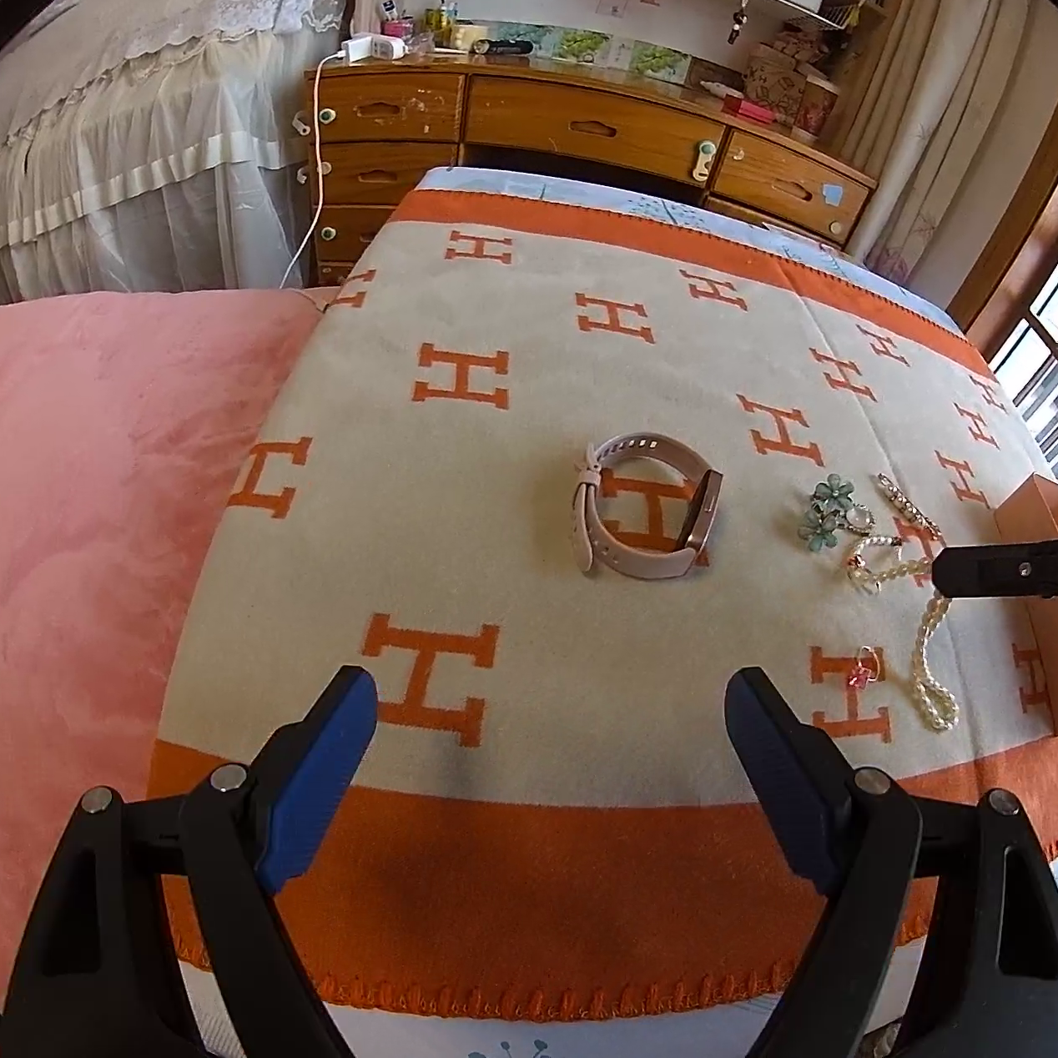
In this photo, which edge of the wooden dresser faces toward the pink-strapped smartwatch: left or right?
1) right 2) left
1) right
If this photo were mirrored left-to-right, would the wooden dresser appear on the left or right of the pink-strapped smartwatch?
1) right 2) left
1) right
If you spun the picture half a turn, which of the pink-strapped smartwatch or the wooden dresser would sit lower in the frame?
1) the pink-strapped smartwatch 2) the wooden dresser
2) the wooden dresser
